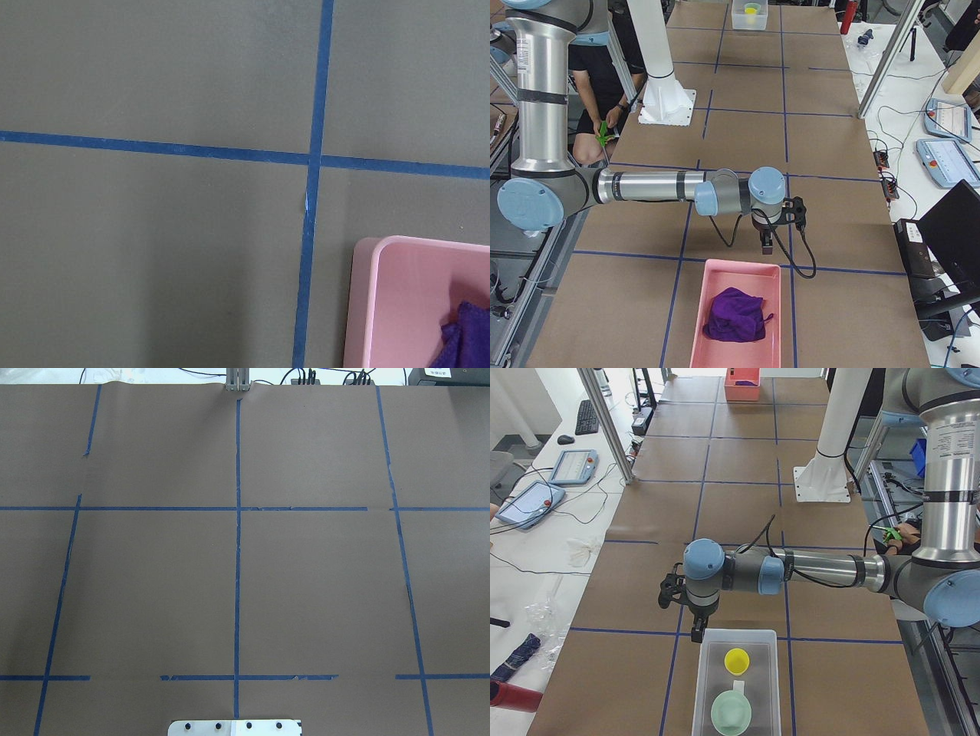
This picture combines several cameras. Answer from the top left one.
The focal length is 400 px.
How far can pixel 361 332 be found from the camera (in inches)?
10.21

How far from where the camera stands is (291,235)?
350 mm

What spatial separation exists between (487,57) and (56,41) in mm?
388

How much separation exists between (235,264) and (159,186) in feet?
0.322

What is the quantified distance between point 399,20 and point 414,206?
6.41 inches

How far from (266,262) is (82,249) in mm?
167

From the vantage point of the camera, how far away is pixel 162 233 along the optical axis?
1.178ft

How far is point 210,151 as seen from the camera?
359 mm

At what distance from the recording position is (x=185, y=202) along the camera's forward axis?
0.359 meters

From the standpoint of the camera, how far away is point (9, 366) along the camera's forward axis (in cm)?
36.4

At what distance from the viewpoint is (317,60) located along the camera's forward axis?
1.163 feet

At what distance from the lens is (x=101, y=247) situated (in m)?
0.363

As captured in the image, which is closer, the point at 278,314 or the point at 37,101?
the point at 278,314

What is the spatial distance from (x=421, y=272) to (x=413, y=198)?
2.41 inches

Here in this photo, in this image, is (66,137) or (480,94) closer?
(480,94)

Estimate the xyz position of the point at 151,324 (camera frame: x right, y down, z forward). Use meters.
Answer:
(-0.083, 0.125, 0.356)

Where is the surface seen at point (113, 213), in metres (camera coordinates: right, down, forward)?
(-0.119, 0.027, 0.363)

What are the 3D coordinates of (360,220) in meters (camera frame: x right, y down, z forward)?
(0.099, 0.032, 0.346)

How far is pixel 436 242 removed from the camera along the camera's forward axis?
241 millimetres

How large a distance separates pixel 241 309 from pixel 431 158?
0.209 metres
